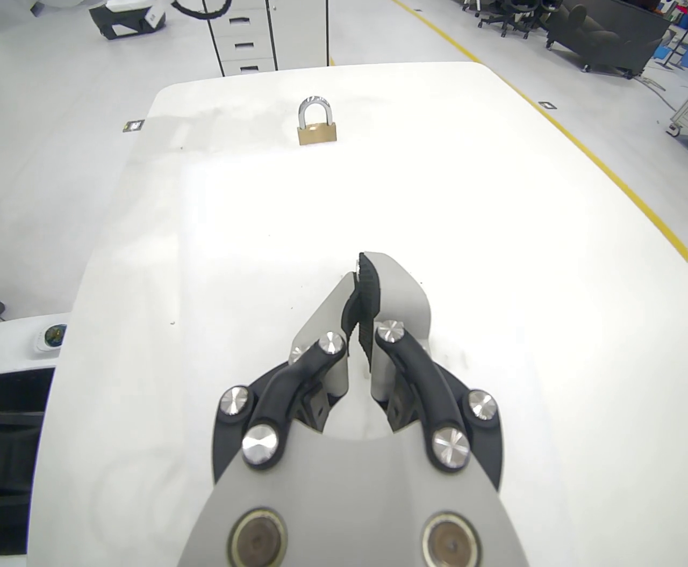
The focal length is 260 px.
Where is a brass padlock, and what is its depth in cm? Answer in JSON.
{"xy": [319, 132], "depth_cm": 31.7}
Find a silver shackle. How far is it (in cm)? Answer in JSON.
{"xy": [309, 101], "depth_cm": 28.1}
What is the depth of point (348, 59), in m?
2.201
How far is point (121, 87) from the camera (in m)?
1.818
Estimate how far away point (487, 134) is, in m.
0.346
